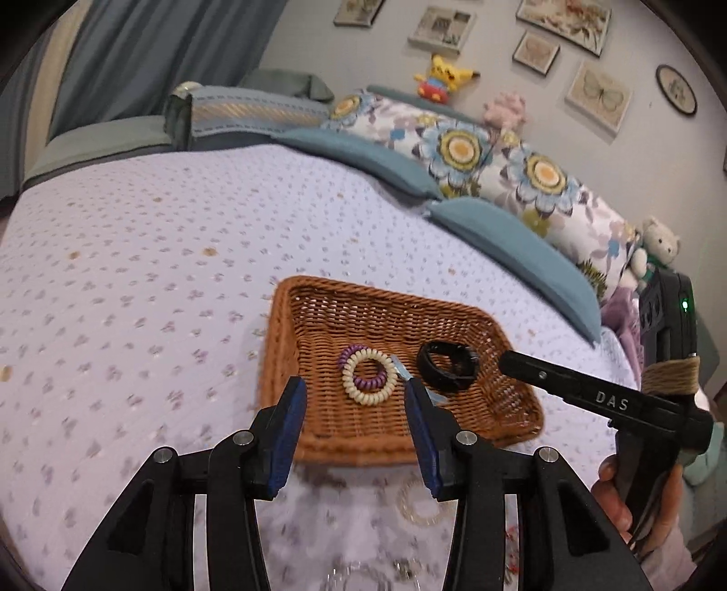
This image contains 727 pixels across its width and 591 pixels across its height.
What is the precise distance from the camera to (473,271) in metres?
0.616

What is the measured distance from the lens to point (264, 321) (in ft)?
1.018

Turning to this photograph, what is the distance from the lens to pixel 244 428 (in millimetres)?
206

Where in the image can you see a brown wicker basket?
(291, 328)

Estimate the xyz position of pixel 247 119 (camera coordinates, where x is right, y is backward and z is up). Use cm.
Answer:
(-41.0, -81.1, 71.6)

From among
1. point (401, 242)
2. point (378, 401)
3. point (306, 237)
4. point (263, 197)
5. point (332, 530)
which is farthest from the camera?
point (401, 242)

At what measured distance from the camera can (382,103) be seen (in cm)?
95.5

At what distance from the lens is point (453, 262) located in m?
0.623

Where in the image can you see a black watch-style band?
[448, 372]

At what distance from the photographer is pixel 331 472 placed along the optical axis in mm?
207

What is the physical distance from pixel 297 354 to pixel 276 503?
14.6 cm

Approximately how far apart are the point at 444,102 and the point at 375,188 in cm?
72.3

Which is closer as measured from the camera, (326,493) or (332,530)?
(332,530)

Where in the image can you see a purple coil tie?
(350, 350)

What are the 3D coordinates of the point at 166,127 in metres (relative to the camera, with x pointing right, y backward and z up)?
(-0.888, -0.865, 0.853)

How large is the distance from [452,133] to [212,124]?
870 millimetres

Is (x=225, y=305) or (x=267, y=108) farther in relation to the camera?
(x=267, y=108)

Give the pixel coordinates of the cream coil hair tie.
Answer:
(368,381)

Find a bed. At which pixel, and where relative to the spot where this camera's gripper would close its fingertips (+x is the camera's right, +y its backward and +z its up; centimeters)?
(182, 237), offset (-26.8, -22.9, 14.8)

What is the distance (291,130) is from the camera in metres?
0.913

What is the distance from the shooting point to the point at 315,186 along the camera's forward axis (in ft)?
2.269

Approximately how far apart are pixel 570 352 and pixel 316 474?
2.046 feet
